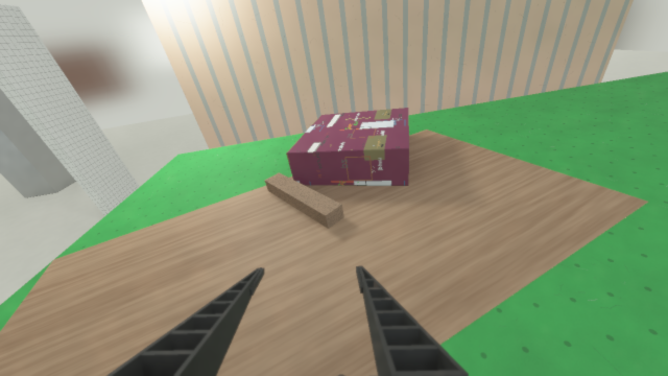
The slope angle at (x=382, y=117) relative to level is 0 deg.
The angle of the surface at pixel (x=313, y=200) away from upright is 90 deg.
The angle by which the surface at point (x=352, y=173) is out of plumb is 0 deg.
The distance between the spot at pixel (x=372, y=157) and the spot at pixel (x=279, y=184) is 149 millimetres.
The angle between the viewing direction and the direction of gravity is 58 deg.
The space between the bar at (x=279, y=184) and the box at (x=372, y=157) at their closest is 9 millimetres.
